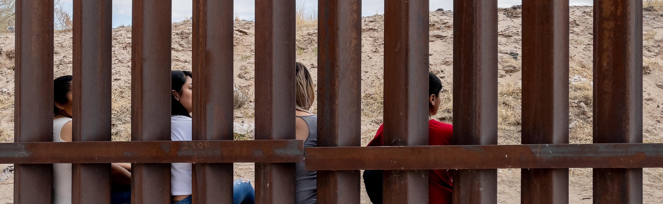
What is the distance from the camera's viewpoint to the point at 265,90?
161cm

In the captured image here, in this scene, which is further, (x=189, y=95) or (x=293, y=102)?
(x=189, y=95)

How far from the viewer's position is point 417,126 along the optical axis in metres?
1.56

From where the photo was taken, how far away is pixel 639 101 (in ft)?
5.10

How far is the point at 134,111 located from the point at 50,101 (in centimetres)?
42

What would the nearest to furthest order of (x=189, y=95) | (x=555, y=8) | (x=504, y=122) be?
(x=555, y=8) < (x=189, y=95) < (x=504, y=122)

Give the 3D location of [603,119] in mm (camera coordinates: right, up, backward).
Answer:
(1045, -67, -1558)

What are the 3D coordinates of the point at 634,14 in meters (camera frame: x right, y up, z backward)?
(1.14, 0.33, -1.53)

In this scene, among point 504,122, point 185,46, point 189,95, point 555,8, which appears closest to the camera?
point 555,8

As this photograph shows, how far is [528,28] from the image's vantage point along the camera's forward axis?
1.59 meters

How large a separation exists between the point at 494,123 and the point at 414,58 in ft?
1.30

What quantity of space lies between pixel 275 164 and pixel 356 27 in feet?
2.06

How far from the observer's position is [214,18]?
1.62 meters

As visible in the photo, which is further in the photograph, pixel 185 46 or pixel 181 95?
pixel 185 46

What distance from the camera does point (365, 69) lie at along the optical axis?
8.59 meters

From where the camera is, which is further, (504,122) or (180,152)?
(504,122)

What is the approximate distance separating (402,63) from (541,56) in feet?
1.73

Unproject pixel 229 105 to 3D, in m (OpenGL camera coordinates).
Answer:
(-0.41, -0.01, -1.63)

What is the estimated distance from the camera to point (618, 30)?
153 centimetres

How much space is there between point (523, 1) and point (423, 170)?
0.78 metres

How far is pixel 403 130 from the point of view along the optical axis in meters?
1.55

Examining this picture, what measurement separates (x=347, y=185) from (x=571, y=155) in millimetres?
820

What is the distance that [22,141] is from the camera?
1.71 meters
